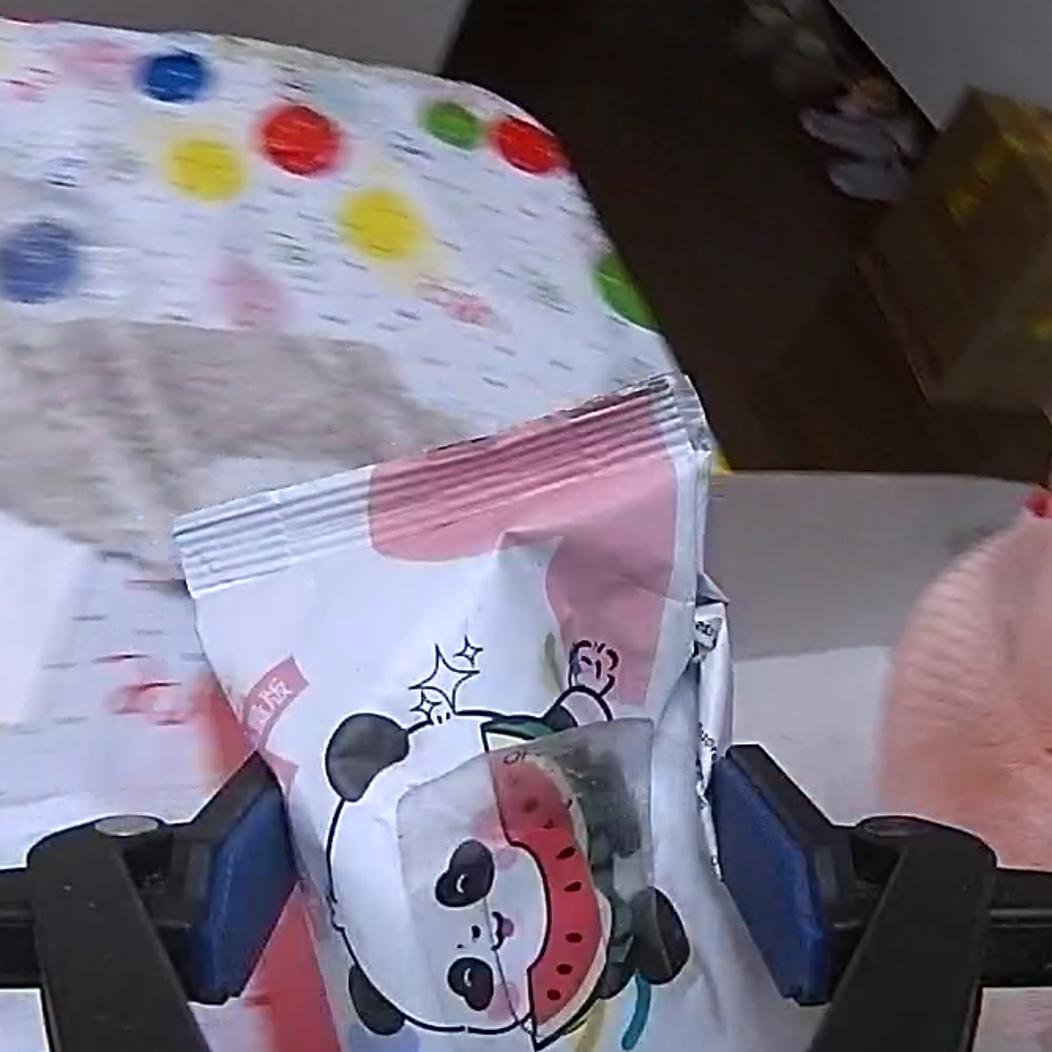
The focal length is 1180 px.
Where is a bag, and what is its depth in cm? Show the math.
Position in the image: (473, 656)
Edge pixels: (298, 867), (717, 746)
Apparent span = sqrt((717 - 298)^2 + (867 - 746)^2) = 436 px
Real span: about 5.2 cm
Distance from the camera = focal length * real span / apparent span = 1180 * 5.2 / 436 = 14.1 cm
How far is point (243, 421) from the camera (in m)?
0.394
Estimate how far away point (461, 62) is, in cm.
199.7
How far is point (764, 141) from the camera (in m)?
2.213
